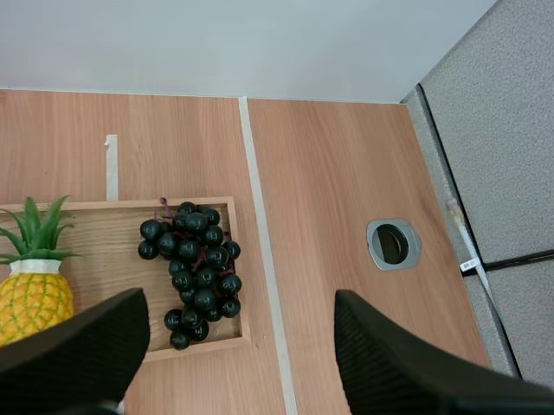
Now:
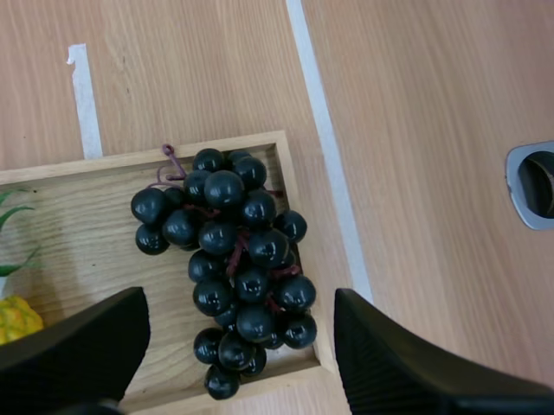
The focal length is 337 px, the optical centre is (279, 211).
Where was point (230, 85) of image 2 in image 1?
[203, 167]
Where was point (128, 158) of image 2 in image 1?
[138, 203]
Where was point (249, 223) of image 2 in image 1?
[208, 242]
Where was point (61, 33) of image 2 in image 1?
[104, 127]
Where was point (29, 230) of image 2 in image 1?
[67, 240]
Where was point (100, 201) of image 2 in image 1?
[115, 227]
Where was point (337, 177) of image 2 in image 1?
[263, 228]
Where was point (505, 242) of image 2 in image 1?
[364, 276]
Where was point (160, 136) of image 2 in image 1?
[156, 192]
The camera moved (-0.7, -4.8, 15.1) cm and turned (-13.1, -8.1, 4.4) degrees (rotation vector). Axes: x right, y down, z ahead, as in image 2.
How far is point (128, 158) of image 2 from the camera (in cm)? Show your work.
In image 1: (138, 203)
Lens distortion: small
With the camera's turn undone = (138, 203) rotated by (13.1, 8.1, -4.4) degrees = (185, 135)
Shift in x = 185 - 128 = 57 px
Pixels from centre = 185 - 279 = -94 px
Depth = (focal length * move right - pixels from centre * move ahead) / shift = (337 * (-0.7) - (-94) * 15.1) / 57 = (-235.9 - (-1419.4)) / 57 = 1183.5 / 57 = 20.8 cm
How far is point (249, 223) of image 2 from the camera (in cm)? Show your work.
In image 1: (208, 242)
Lens distortion: small
With the camera's turn undone = (208, 242) rotated by (13.1, 8.1, -4.4) degrees = (256, 168)
Shift in y = 168 - 223 = -55 px
Pixels from centre = 168 - 211 = -43 px
Depth = (focal length * move down - pixels from centre * move ahead) / shift = (337 * (-4.8) - (-43) * 15.1) / (-55) = (-1617.6 - (-649.3)) / (-55) = -968.3 / (-55) = 17.6 cm
